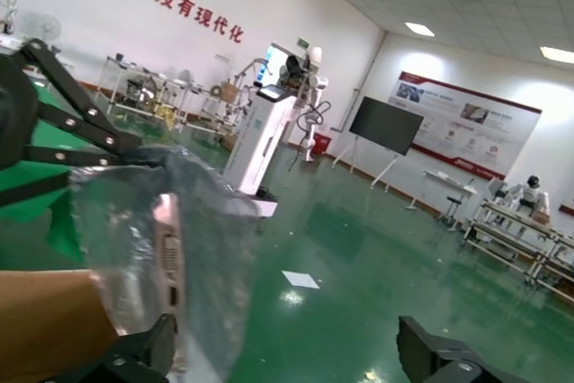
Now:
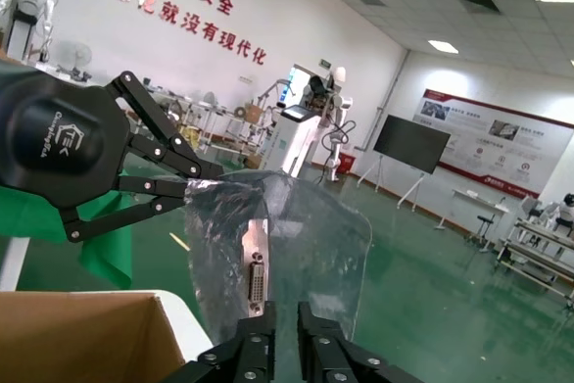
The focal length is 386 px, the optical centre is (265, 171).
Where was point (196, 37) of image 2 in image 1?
[171, 12]
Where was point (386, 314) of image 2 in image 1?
[357, 291]
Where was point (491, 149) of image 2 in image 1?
[462, 132]
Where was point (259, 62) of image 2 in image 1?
[236, 40]
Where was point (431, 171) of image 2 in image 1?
[404, 153]
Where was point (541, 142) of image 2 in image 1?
[509, 126]
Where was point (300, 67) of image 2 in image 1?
[277, 46]
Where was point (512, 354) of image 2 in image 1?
[473, 326]
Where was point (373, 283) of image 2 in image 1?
[345, 261]
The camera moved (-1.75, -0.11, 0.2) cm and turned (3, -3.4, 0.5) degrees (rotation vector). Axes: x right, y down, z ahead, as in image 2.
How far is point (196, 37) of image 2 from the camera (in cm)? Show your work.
Same point in image 1: (171, 12)
Lens distortion: small
Corrected for the turn = (171, 12) rotated by (-3, 3.4, -0.5) degrees = (195, 38)
Parallax in x = 195 - 196 = -1 px, too small to triangulate
Depth by eye ≈ 557.9 cm
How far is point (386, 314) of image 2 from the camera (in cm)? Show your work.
Same point in image 1: (357, 291)
Lens distortion: small
Corrected for the turn = (357, 291) rotated by (-3, 3.4, -0.5) degrees = (385, 315)
Parallax in x = 385 - 386 = -1 px, too small to triangulate
Depth by eye ≈ 281.8 cm
